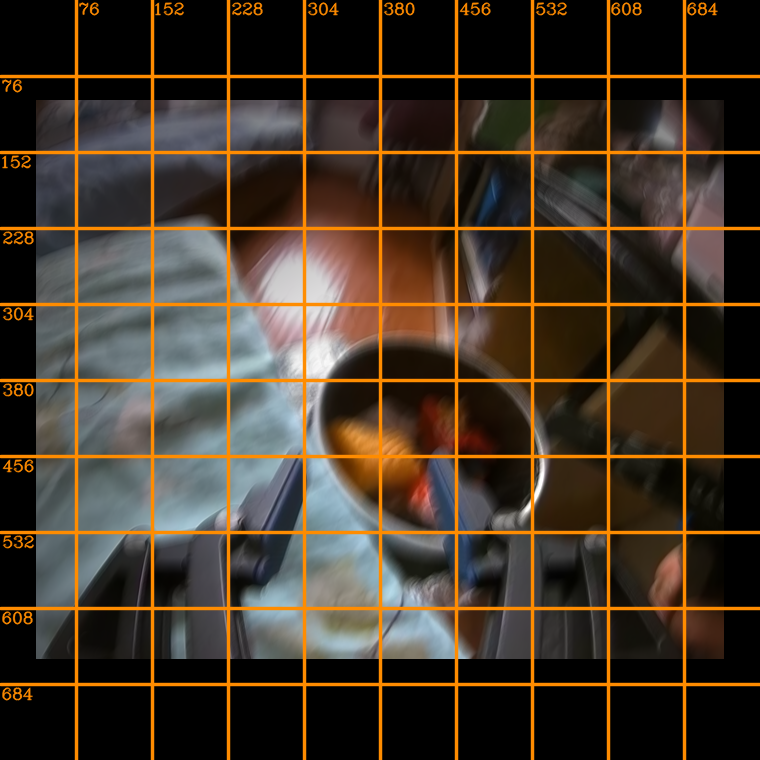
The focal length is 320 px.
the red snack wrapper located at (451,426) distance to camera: 0.307 m
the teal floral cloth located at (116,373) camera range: 0.158 m
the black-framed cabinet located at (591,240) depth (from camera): 0.319 m
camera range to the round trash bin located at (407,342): 0.311 m
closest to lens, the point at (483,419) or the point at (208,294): The point at (208,294)
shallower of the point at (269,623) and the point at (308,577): The point at (269,623)
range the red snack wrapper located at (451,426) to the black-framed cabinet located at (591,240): 0.294 m
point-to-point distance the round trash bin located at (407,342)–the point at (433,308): 0.951 m
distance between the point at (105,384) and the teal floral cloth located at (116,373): 0.011 m
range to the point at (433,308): 1.215 m
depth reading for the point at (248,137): 0.844 m
